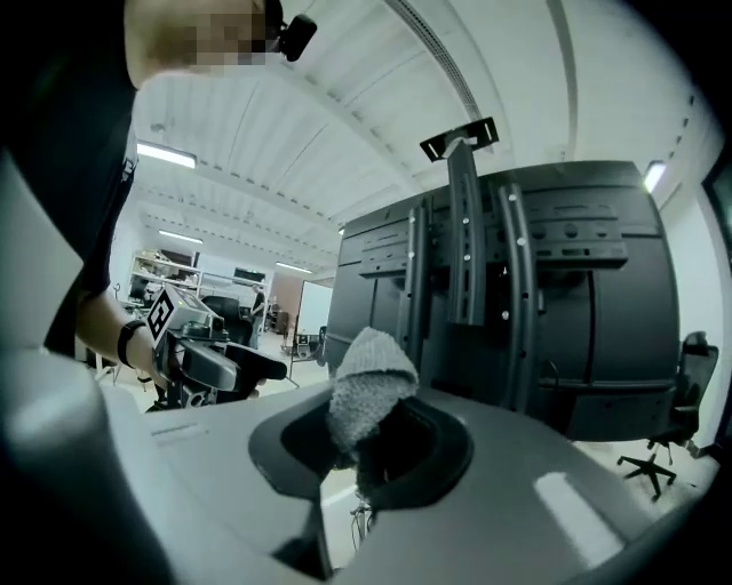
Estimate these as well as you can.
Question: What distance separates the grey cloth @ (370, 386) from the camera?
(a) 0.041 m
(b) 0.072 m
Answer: b

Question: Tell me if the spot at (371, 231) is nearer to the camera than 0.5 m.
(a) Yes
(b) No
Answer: b

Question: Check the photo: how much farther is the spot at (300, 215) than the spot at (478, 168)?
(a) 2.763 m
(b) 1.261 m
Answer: b

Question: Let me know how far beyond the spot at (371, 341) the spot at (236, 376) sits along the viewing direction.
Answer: 0.026 m

